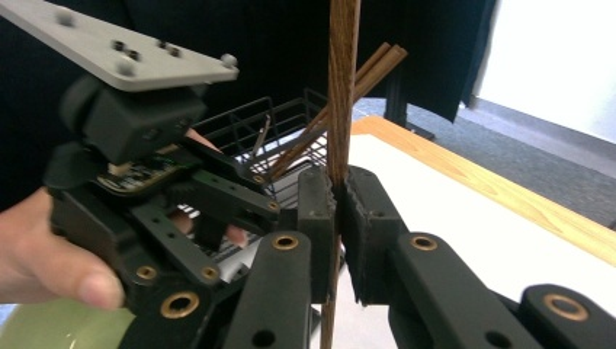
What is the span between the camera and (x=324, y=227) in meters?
0.079

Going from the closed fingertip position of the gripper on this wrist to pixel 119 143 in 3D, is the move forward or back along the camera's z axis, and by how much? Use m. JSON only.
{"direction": "forward", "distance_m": 0.028}

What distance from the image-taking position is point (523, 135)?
159.6 cm

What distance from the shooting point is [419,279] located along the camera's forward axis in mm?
60

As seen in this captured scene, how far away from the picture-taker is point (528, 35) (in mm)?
1471

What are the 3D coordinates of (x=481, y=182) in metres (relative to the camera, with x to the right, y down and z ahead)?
(0.258, 0.014, 0.465)

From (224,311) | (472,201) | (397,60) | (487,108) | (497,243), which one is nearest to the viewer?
(224,311)

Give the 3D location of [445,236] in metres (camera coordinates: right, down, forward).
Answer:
(0.164, 0.075, 0.372)

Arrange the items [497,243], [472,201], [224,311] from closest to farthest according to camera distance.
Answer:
[224,311], [497,243], [472,201]

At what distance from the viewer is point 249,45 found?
3.722ft

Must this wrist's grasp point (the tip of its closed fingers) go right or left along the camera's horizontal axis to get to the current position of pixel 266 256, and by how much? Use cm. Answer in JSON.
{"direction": "left", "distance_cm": 1.7}

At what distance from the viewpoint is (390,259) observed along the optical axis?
75 mm

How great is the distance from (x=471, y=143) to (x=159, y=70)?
5.637 feet

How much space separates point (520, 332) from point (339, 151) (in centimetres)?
6.4

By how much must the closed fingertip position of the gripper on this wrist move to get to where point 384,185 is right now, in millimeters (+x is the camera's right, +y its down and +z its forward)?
(102, 11, 341)

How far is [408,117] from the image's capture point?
185.1cm

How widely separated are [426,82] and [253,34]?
820mm

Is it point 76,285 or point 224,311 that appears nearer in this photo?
point 224,311

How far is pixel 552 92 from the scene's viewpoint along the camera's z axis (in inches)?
58.23

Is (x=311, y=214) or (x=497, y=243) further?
(x=497, y=243)

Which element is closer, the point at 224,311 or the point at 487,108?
the point at 224,311

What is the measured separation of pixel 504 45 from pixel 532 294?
6.291 feet

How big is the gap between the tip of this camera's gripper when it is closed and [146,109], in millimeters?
97

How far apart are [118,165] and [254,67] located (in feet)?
3.678

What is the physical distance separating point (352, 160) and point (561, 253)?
284 millimetres

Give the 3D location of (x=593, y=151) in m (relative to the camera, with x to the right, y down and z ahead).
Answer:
(1.300, -0.096, 1.420)

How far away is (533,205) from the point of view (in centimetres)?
42.2
